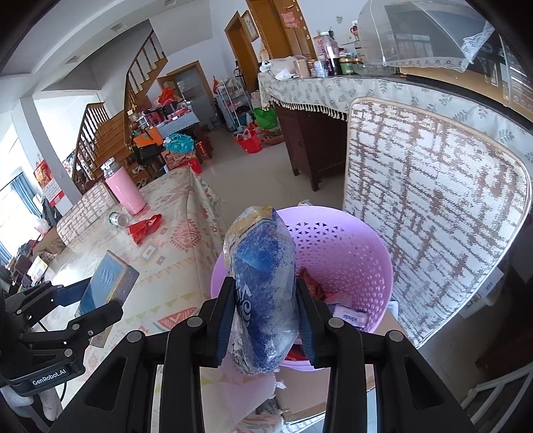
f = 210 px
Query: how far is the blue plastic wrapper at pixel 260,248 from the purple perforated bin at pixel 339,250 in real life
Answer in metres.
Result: Best guess: 0.243m.
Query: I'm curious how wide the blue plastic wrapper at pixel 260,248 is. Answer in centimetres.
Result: Around 3.0cm, I'd say.
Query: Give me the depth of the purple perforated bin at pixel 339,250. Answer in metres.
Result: 0.311m.
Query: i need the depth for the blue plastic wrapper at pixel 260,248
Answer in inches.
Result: I'd say 4.0in.
